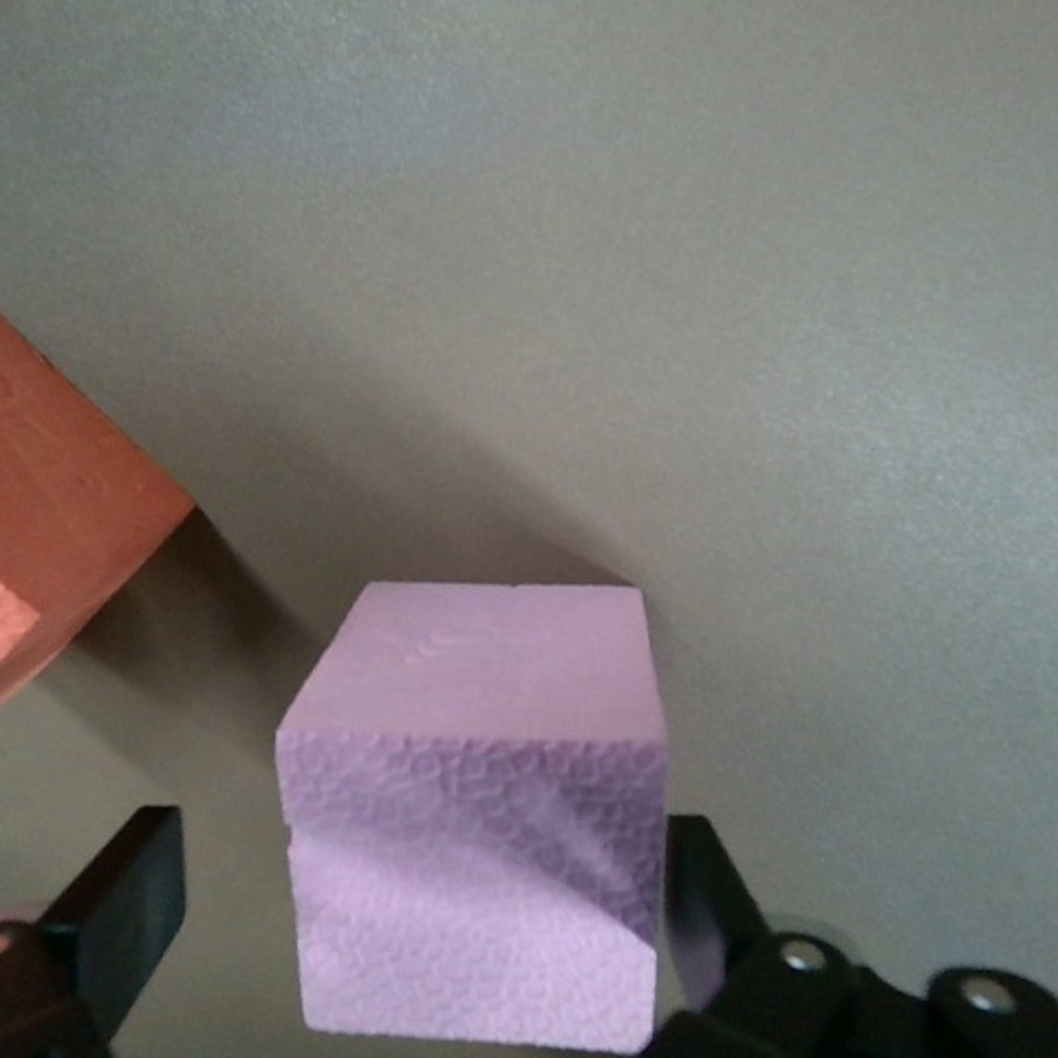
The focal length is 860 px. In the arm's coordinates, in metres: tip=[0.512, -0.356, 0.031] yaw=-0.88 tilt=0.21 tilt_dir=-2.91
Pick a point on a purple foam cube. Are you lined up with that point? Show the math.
Purple foam cube: at (474, 737)
Going straight down, the gripper lands at: (425, 861)
Offset right in the picture: about 0.012 m
Offset up in the picture: about 0.042 m
Picture right, in the arm's axes = (cos(yaw), sin(yaw)) = (cos(-0.88), sin(-0.88)) = (0.637, -0.771)
Picture up, in the arm's axes = (-sin(yaw), cos(yaw)) = (0.771, 0.637)
Move = offset right * picture right + offset up * picture up = 0.012 * (0.637, -0.771) + 0.042 * (0.771, 0.637) = (0.040, 0.018) m
Goal = tip + move = (0.512, -0.356) + (0.040, 0.018) = (0.552, -0.338) m
Length of the move = sqrt(0.040^2 + 0.018^2) = 0.044 m
Lined up (within 0.02 m)? 0.044 >= 0.02, so no
